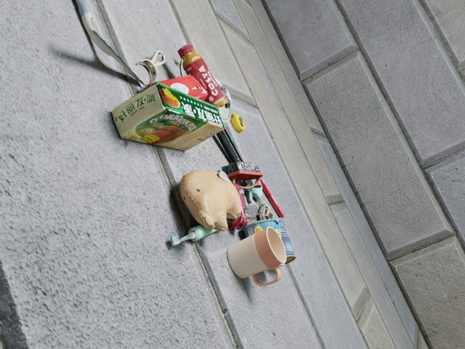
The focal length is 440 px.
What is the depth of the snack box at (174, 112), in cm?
90.3
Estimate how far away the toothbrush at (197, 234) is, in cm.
88.9
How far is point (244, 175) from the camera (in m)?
1.14
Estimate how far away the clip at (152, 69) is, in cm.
104.8
